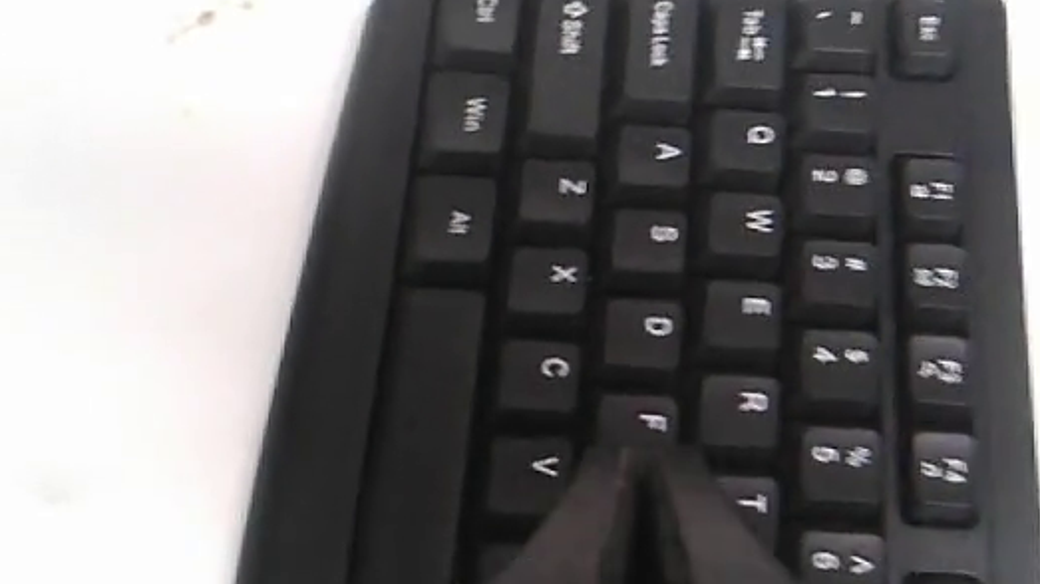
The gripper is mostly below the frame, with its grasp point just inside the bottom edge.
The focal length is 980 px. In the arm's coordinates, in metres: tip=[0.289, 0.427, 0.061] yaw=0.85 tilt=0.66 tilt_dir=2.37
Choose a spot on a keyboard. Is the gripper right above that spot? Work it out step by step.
Keyboard: pixel (494, 215)
Spot straight below the gripper: (611, 579)
Offset right in the picture ≈ -0.026 m
Offset up in the picture ≈ 0.069 m
Picture right, in the arm's axes = (cos(yaw), sin(yaw)) = (cos(0.85), sin(0.85)) = (0.660, 0.751)
Picture up, in the arm's axes = (-sin(yaw), cos(yaw)) = (-0.751, 0.660)
Move = offset right * picture right + offset up * picture up = -0.026 * (0.660, 0.751) + 0.069 * (-0.751, 0.660) = (-0.069, 0.026) m
Goal = tip + move = (0.289, 0.427) + (-0.069, 0.026) = (0.220, 0.453) m
Distance to move = sqrt((-0.069)^2 + 0.026^2) = 0.074 m
Lined up (within 0.02 m)? 0.074 >= 0.02, so no
